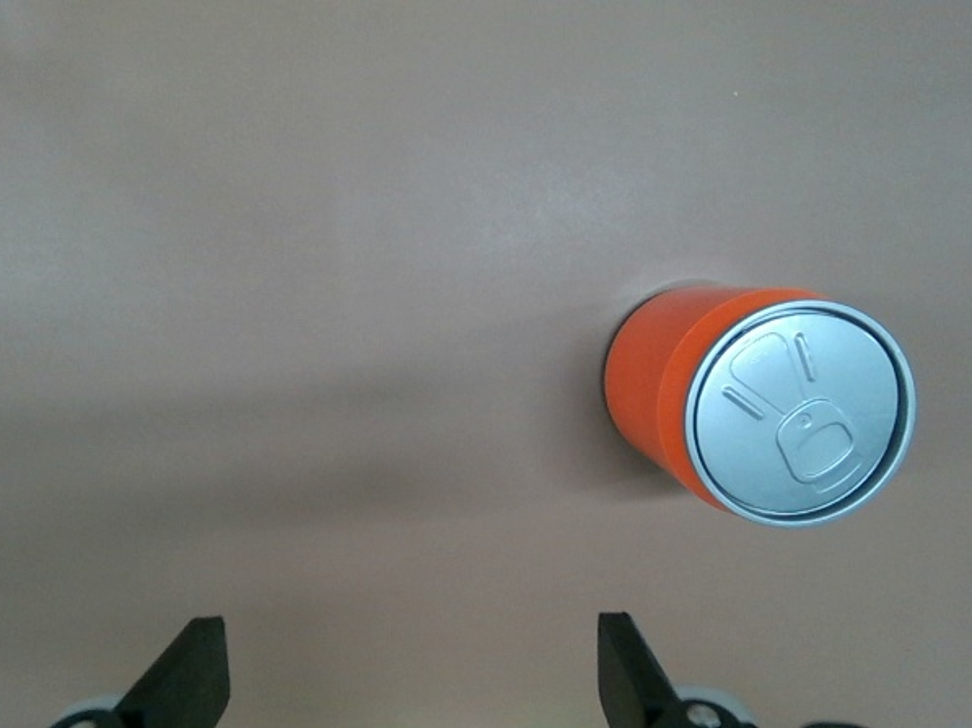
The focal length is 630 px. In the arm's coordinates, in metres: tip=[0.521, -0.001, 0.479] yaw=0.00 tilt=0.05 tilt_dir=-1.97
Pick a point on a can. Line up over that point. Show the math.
Can: at (770, 398)
Spot straight below the gripper: (448, 377)
Offset right in the image ≈ 0.232 m
Offset up in the image ≈ 0.008 m, ignoring height (the point only appears below the landing spot because of the viewpoint)
Image right, in the arm's axes = (cos(yaw), sin(yaw)) = (cos(0.00), sin(0.00)) = (1.000, 0.000)
Image up, in the arm's axes = (-sin(yaw), cos(yaw)) = (0.000, 1.000)
Move = offset right * image right + offset up * image up = 0.232 * (1.000, 0.000) + 0.008 * (0.000, 1.000) = (0.232, 0.008) m
Goal = tip + move = (0.521, -0.001) + (0.232, 0.008) = (0.753, 0.007) m
Length of the move = sqrt(0.232^2 + 0.008^2) = 0.232 m
Lined up already (within 0.02 m)? 0.232 >= 0.02, so no
